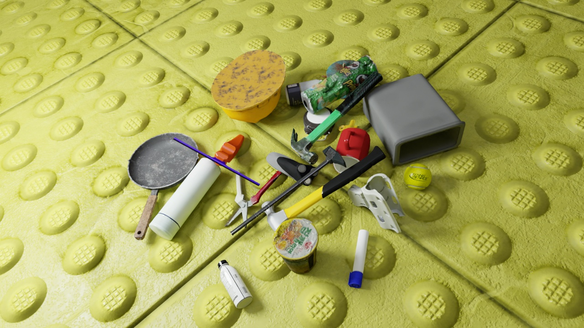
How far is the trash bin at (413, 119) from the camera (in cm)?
113.1
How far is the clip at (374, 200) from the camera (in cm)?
97.7
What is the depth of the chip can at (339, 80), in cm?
118.3
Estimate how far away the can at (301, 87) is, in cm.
127.0
